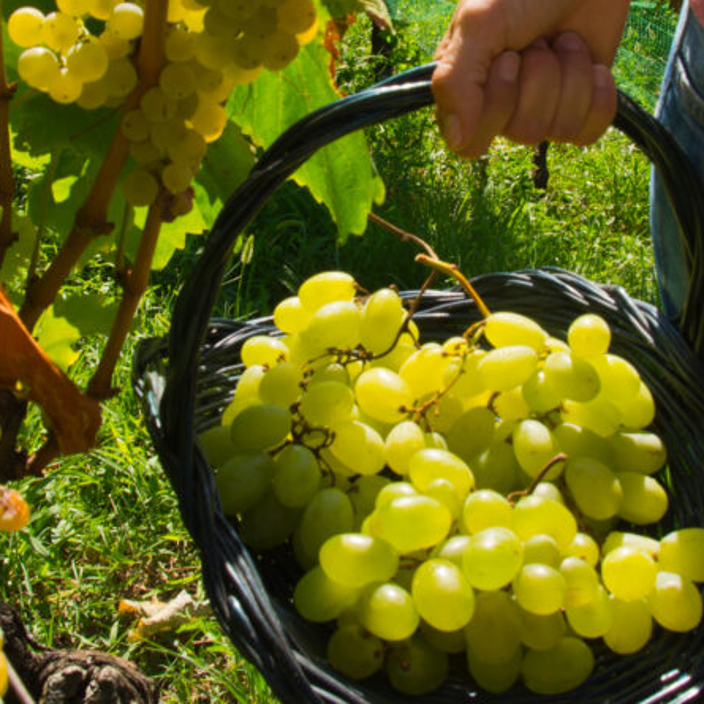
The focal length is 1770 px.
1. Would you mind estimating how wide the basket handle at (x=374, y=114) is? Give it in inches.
9.3 inches
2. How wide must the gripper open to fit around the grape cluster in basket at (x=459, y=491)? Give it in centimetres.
20.6 centimetres
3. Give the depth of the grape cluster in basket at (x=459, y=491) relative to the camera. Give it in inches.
35.8 inches
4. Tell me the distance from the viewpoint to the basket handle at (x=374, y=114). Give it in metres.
0.805 metres
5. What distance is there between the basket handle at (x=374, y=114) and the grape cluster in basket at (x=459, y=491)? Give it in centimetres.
21.7 centimetres
